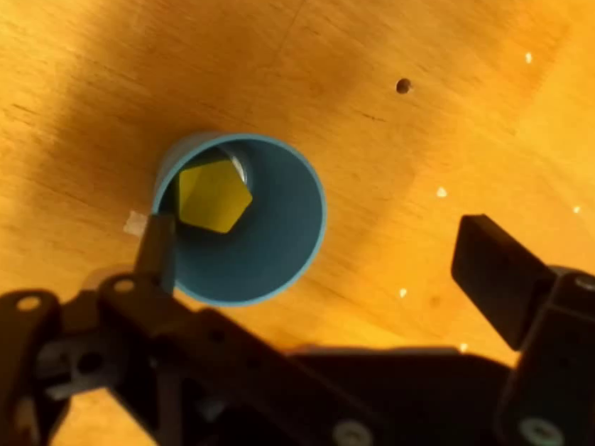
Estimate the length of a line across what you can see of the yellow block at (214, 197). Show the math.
Real size ≈ 3.7 cm
Opposite edges: (213, 161), (215, 232)
Size in pixels = sqrt((215 - 213)^2 + (232 - 161)^2) = 71 px
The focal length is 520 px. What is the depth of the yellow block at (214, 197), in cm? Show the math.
Depth = focal length * real size / size in pixels = 520 * 3.7 / 71 = 27.1 cm
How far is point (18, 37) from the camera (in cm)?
27.3
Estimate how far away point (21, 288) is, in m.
0.306
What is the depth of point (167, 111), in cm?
29.8
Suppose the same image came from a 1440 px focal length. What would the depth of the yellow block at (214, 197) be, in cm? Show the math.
Depth = focal length * real size / size in pixels = 1440 * 3.7 / 71 = 75.0 cm
